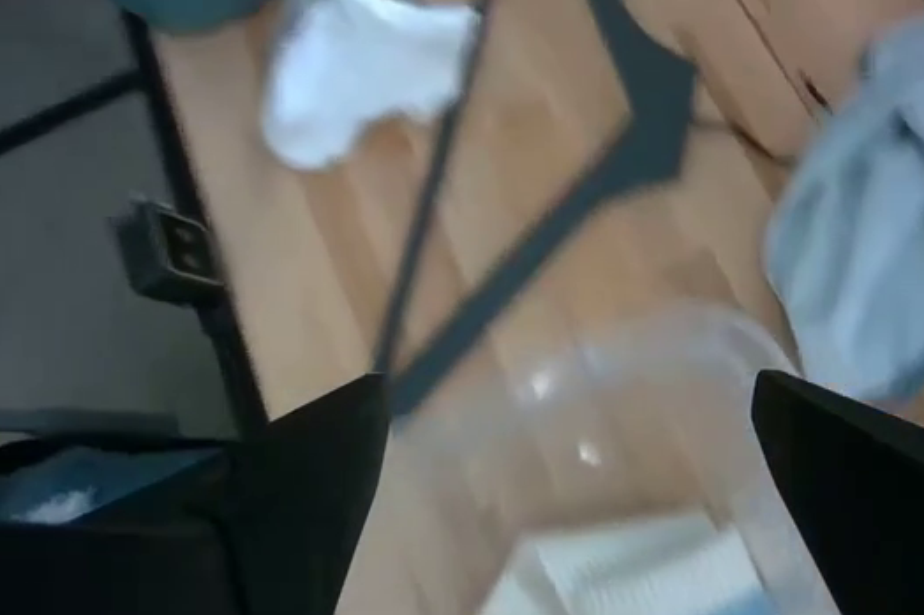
<question>Which way, left or right, should the teal fabric at (187,18) be pushed, as seen from the camera, to bring it to the middle of the picture?</question>
<answer>right</answer>
<question>With pixel columns counted from the left edge, is the teal fabric at (187,18)'s column minus the centre column positive or negative?</question>
<answer>negative</answer>
